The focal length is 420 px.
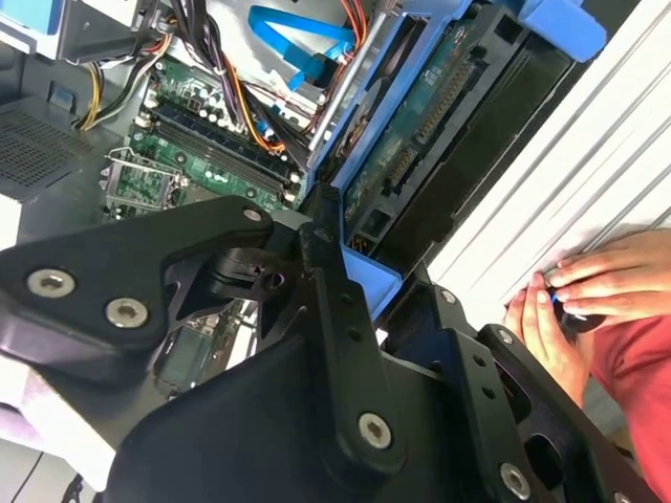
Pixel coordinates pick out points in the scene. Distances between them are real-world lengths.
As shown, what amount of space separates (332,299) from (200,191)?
1.202 ft

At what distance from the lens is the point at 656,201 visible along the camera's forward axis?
0.433 metres

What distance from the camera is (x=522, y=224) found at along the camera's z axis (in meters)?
0.453

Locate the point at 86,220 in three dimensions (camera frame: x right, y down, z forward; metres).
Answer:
(-0.251, -0.028, 0.418)

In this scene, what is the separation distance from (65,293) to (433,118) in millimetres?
98

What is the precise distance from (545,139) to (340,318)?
0.397m

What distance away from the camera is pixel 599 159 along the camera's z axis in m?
0.413

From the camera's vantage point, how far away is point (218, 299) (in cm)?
11.2

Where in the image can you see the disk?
(430,116)

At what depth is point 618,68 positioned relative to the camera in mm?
370

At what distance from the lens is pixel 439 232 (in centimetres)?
13.1

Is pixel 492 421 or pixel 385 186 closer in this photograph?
pixel 492 421

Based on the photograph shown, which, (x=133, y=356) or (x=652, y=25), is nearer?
(x=133, y=356)

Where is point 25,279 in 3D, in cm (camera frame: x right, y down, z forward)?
(-4.9, 0.5, 6.5)

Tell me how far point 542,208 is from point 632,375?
39.2 centimetres

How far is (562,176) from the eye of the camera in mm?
423

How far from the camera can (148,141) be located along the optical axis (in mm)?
402

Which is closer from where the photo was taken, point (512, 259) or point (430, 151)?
point (430, 151)
